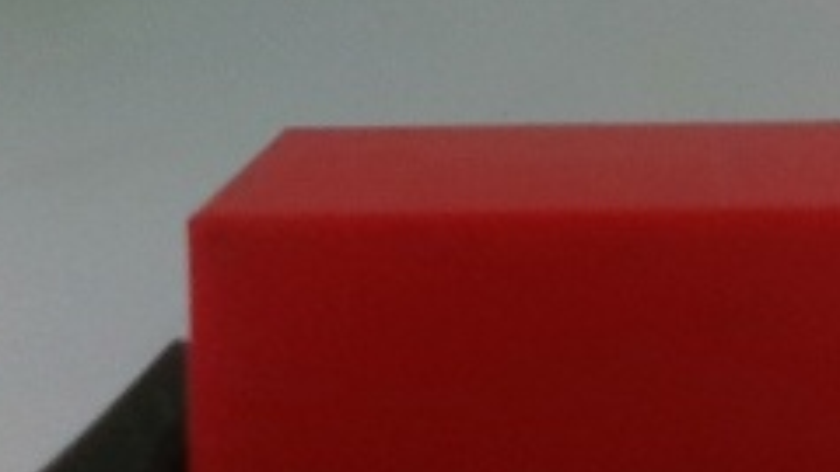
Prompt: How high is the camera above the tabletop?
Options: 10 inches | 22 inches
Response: 10 inches

